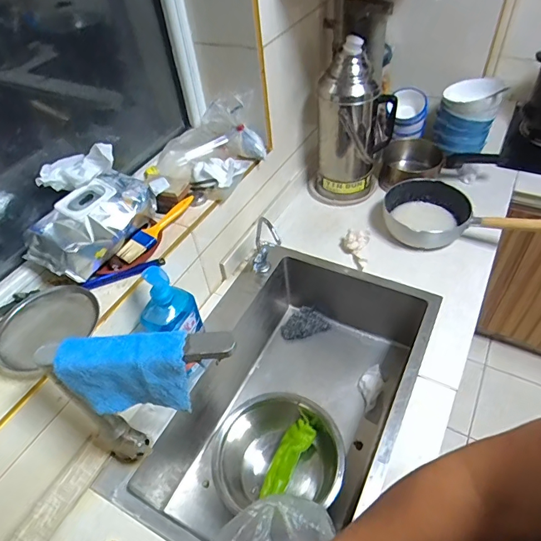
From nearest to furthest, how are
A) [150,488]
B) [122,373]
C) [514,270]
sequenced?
[122,373] < [150,488] < [514,270]

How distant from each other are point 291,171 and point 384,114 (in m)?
0.389

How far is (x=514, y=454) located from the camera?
33.8 cm

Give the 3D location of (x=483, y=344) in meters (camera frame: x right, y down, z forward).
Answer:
(0.926, 0.322, 1.793)

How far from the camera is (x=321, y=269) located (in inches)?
41.06

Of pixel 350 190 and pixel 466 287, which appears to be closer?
pixel 466 287

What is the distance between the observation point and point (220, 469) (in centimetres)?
78.5

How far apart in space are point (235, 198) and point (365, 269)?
0.356m

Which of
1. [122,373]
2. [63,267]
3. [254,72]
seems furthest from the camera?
[254,72]

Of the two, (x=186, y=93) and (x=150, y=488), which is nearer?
(x=150, y=488)

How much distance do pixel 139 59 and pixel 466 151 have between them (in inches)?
36.77

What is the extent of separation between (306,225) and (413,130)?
511 mm

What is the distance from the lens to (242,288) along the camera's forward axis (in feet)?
3.360

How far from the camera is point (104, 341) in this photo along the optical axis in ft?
1.643

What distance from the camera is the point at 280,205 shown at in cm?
115.0

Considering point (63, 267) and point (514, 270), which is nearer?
point (63, 267)

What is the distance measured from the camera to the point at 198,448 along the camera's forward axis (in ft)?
3.034

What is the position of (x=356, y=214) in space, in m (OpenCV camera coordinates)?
(0.243, -0.159, 1.166)

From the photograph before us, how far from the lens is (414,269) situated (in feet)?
3.321

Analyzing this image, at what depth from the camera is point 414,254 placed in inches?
40.51

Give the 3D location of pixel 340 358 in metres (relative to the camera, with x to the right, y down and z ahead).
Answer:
(0.183, 0.228, 1.075)

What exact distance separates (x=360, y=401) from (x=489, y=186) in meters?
0.765

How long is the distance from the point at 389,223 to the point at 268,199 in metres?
0.331
